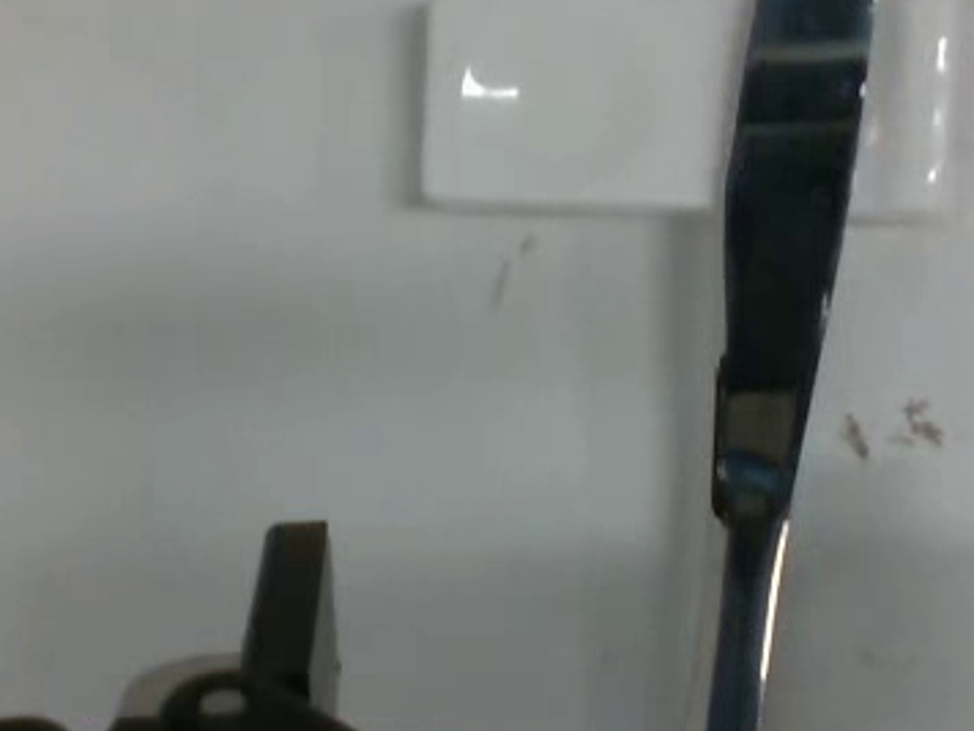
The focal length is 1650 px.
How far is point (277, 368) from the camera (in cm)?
26.8
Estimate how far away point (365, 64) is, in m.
0.26
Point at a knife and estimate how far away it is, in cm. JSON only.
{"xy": [800, 234], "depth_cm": 23.9}
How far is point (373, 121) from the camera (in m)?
0.26
